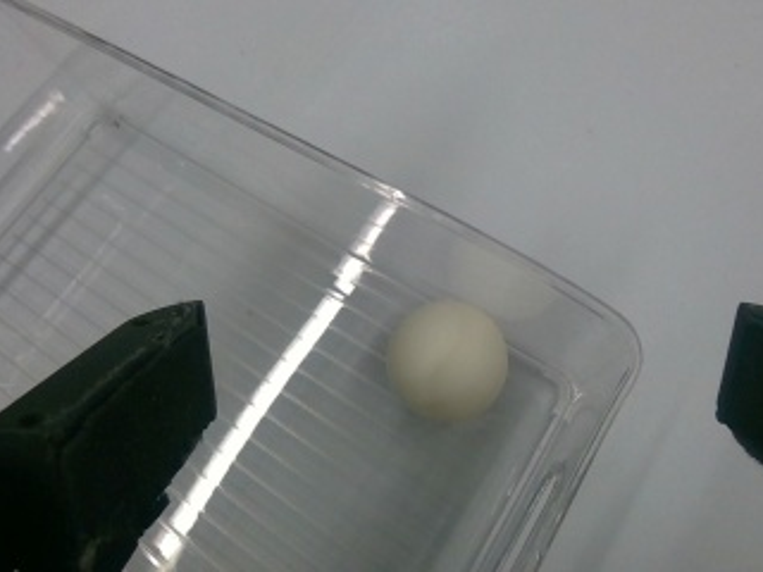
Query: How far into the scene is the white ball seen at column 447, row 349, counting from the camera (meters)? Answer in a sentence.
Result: The white ball seen at column 447, row 349 sits 0.177 meters from the camera.
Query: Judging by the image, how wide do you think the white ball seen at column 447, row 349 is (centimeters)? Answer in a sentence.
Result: The width of the white ball seen at column 447, row 349 is 4.2 centimeters.
